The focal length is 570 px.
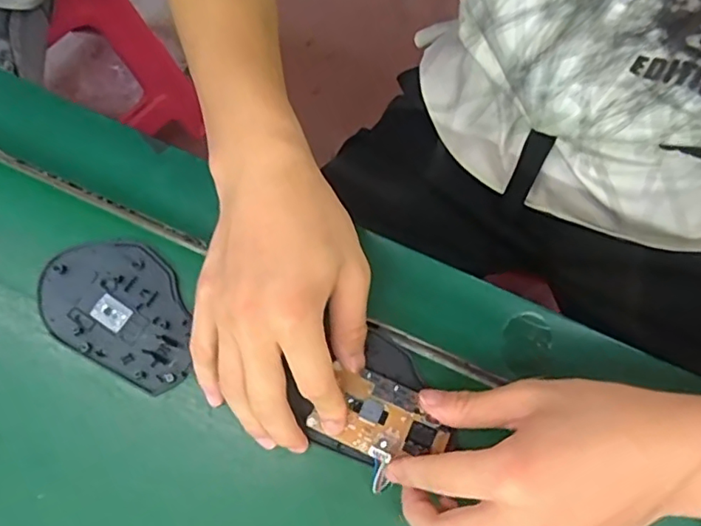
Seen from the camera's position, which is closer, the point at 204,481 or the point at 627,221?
the point at 204,481

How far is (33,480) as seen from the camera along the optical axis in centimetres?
33.4

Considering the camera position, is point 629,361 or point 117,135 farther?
point 117,135

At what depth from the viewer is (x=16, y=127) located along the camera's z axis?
383 mm

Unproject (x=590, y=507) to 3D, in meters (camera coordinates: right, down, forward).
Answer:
(0.109, 0.111, 0.259)

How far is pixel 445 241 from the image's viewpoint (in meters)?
0.577

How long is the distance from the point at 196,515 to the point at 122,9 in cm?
84.2

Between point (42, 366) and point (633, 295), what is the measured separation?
51.6 cm

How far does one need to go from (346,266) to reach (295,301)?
0.039 metres

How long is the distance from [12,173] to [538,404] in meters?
0.361

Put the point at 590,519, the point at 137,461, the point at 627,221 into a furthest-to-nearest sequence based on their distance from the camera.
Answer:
1. the point at 627,221
2. the point at 137,461
3. the point at 590,519

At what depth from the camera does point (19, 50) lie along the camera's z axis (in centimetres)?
64.6

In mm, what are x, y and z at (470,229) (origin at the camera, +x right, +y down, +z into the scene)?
(120, -34, 572)

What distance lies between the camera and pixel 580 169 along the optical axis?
502 millimetres

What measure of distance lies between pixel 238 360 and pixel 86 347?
115mm

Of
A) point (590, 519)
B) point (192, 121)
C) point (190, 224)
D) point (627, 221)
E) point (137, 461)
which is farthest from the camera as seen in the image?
point (192, 121)

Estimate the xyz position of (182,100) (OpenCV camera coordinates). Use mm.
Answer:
(-328, -318, 1119)

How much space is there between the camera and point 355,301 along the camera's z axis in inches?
12.55

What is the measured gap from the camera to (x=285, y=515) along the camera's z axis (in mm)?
336

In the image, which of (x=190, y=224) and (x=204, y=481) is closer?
(x=204, y=481)

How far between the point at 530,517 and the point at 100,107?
125.3 centimetres

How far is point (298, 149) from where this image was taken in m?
0.310

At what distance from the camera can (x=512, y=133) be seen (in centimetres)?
51.1
